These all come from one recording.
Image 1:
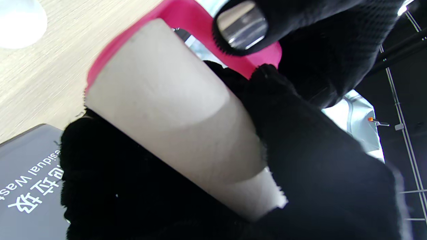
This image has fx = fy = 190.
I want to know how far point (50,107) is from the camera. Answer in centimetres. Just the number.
26.9
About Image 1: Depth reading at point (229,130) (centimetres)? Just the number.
8.4
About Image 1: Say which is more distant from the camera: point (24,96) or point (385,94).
point (385,94)
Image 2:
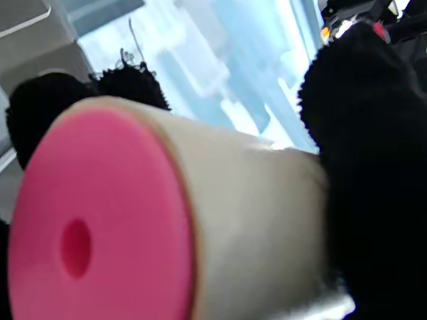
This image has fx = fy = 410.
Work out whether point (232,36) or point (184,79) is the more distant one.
point (232,36)
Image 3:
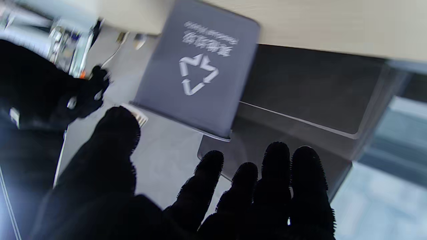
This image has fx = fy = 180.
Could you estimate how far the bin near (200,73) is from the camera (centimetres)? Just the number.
36.7
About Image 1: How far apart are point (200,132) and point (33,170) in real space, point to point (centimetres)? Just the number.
25.2
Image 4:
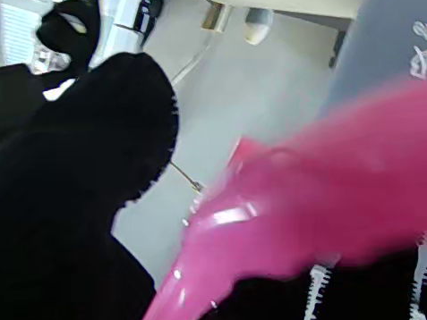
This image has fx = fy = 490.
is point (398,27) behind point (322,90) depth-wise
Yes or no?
no
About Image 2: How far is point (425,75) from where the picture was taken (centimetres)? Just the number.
443.2
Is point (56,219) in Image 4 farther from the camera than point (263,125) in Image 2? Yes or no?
no
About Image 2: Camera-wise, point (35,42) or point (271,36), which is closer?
point (35,42)
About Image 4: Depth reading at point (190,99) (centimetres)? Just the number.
102.3
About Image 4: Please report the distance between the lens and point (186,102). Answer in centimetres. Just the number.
103.0
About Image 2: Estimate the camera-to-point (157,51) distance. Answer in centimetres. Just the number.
69.0
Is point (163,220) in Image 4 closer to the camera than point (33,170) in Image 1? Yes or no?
no
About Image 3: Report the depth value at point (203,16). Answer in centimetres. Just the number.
36.2
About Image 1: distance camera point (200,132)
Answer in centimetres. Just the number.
8.1
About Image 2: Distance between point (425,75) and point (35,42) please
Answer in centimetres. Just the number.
461.0
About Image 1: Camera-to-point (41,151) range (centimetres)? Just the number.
23.7
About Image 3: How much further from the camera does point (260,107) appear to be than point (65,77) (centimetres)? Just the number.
25.3
